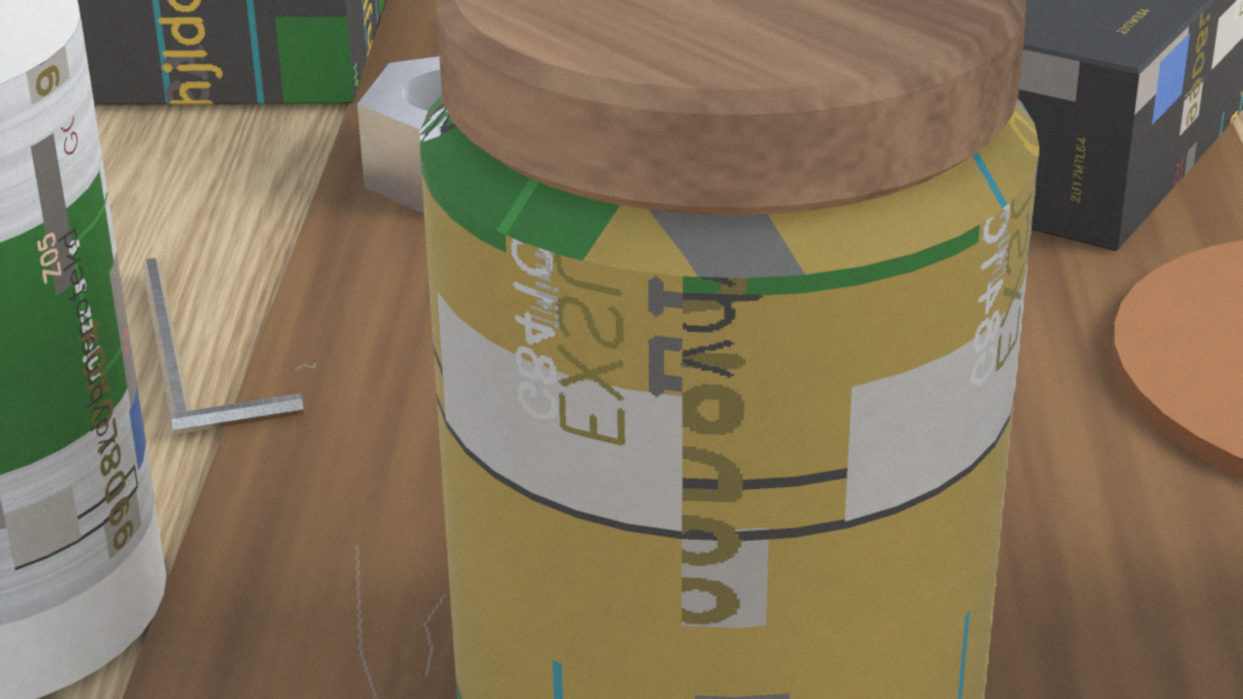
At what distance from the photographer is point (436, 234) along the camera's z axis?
253mm

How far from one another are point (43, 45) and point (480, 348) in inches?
3.05

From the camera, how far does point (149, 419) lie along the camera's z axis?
0.387m

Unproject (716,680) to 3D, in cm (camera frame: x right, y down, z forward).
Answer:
(1.2, 4.1, 25.8)

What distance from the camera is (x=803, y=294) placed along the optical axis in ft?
0.757

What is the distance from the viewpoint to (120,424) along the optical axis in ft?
1.033

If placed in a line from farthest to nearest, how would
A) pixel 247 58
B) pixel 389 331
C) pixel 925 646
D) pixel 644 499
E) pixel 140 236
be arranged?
pixel 247 58 > pixel 140 236 > pixel 389 331 > pixel 925 646 > pixel 644 499

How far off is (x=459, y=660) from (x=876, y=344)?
0.086 meters

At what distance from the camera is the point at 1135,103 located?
1.364ft

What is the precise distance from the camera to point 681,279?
0.753ft

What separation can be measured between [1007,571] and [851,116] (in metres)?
0.138

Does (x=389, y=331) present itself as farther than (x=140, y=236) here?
No

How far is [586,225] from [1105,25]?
0.753 ft

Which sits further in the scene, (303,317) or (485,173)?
(303,317)

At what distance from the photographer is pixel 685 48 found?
23.3 centimetres

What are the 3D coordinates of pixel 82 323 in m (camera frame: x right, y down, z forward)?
(-0.077, -0.004, 0.300)

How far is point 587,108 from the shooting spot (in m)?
0.226
